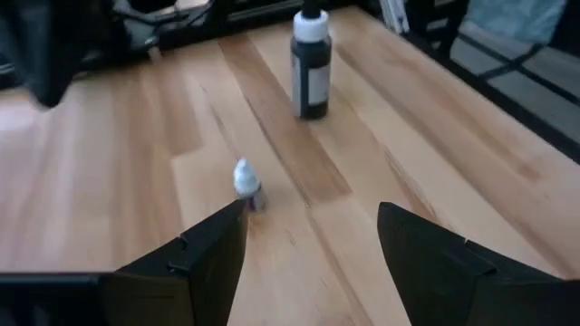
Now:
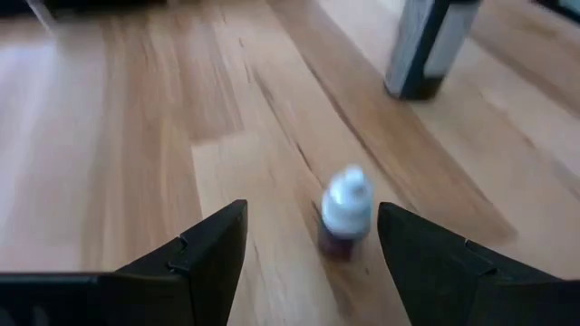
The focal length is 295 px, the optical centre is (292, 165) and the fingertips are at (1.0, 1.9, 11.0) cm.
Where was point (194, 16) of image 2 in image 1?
[172, 69]
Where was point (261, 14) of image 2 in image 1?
[218, 64]
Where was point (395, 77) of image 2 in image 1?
[296, 105]
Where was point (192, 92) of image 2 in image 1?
[171, 124]
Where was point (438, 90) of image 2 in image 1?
[326, 111]
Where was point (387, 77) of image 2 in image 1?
[293, 105]
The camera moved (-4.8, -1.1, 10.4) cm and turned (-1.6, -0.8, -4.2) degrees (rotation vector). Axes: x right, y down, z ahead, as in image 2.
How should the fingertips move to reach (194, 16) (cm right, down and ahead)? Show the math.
Same point in image 1: (172, 69)
Lens distortion: small
Without the rotation = (172, 69) rotated by (1.6, 0.8, 4.2) degrees = (183, 52)
Disparity in y = 52 − 16 = 36 px
Pixels from centre = 52 − 165 = -113 px
Depth = (focal length × move down − pixels from centre × move ahead) / disparity = (295 × (-1.1) − (-113) × 10.4) / 36 = (-324.5 − (-1175.2)) / 36 = 850.7 / 36 = 23.6 cm
Right of the camera ≈ -7.9 cm
Down from the camera ≈ -12.1 cm
From the fingertips = (right, down, depth) − fingertips = (-7.9, -12.1, 23.6) − (1.0, 1.9, 11.0) = (-8.9, -14.0, 12.6) cm
If I closed now, would that point be between the fingertips? no
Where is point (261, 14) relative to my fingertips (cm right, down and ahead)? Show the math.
Same point in image 1: (218, 64)
Lens distortion: small
Without the rotation = (218, 64) rotated by (1.6, 0.8, 4.2) degrees = (230, 50)
Disparity in y = 50 − 14 = 36 px
Pixels from centre = 50 − 165 = -115 px
Depth = (focal length × move down − pixels from centre × move ahead) / disparity = (295 × (-1.1) − (-115) × 10.4) / 36 = (-324.5 − (-1196)) / 36 = 871.5 / 36 = 24.2 cm
Right of the camera ≈ -2.6 cm
Down from the camera ≈ -12.5 cm
From the fingertips = (right, down, depth) − fingertips = (-2.6, -12.5, 24.2) − (1.0, 1.9, 11.0) = (-3.6, -14.4, 13.2) cm
If I closed now, would that point be between the fingertips? no
